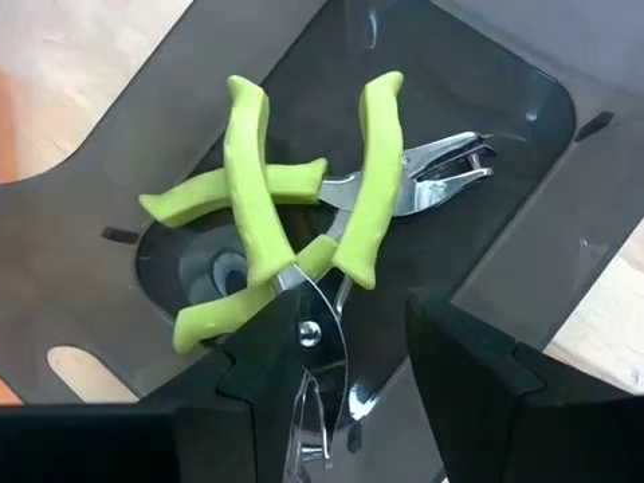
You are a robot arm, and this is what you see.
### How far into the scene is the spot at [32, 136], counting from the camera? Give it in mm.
210 mm

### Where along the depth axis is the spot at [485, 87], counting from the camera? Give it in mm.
182 mm

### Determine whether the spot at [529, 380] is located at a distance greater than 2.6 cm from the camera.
yes

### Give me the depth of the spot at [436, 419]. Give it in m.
0.09 m

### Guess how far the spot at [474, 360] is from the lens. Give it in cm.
7 cm

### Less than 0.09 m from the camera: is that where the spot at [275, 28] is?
no

